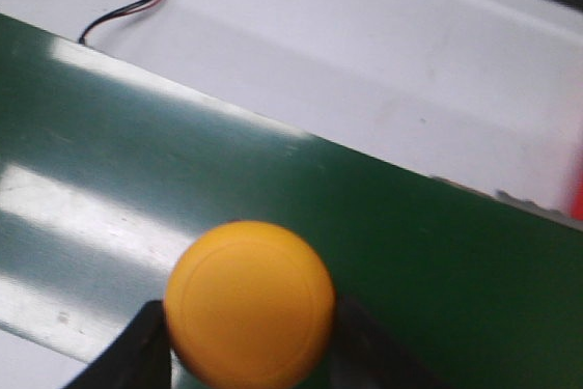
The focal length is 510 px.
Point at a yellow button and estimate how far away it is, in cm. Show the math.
Location: (249, 300)
Edge pixels: (196, 376), (304, 241)
Span in the image = sqrt((304 - 196)^2 + (376 - 241)^2) = 173 px
Physical span ≈ 3.6 cm
Depth = focal length * physical span / span in the image = 510 * 3.6 / 173 = 10.6 cm
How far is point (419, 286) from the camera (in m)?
0.253
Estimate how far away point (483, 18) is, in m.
0.361
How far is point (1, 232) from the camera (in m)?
0.256
